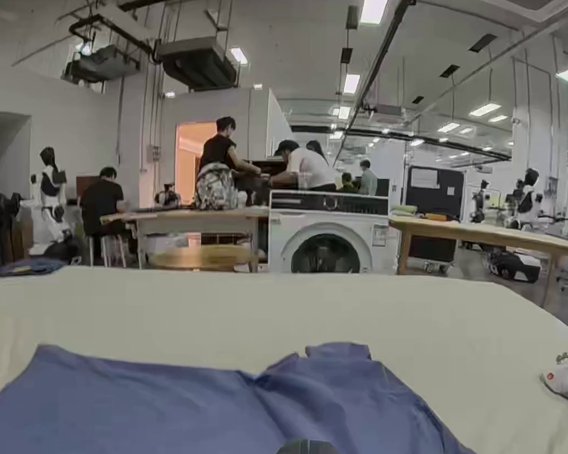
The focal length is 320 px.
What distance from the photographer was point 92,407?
32.4 cm

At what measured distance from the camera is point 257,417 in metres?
0.333

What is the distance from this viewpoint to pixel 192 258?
6.290 feet

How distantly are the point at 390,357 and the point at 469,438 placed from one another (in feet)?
0.718

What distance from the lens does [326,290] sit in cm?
86.1

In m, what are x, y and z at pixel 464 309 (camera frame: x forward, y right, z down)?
(0.728, 0.484, 0.200)

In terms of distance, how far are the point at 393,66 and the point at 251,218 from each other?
8579mm

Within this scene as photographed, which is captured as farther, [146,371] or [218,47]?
[218,47]

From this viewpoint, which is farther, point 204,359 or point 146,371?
point 204,359

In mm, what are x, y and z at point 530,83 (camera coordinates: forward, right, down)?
(4922, 4910, -3399)

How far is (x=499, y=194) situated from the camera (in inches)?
229.17

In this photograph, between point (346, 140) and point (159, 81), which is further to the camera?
point (346, 140)

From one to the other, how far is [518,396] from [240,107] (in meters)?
6.746

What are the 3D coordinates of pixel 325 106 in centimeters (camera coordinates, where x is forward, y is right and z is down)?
(868.2, 109.4, -348.1)

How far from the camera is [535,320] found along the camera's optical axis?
0.650 metres

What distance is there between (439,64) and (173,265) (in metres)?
9.343

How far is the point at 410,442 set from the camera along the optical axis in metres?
0.276

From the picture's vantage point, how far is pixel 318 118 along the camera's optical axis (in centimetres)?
878.7

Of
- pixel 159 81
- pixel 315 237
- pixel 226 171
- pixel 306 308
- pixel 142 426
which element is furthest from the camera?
pixel 159 81

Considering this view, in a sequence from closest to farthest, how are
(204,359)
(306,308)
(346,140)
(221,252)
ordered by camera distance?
(204,359) → (306,308) → (221,252) → (346,140)

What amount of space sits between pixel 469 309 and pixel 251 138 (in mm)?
6151

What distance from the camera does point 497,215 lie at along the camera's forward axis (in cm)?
569.8

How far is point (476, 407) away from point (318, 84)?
9.324 metres
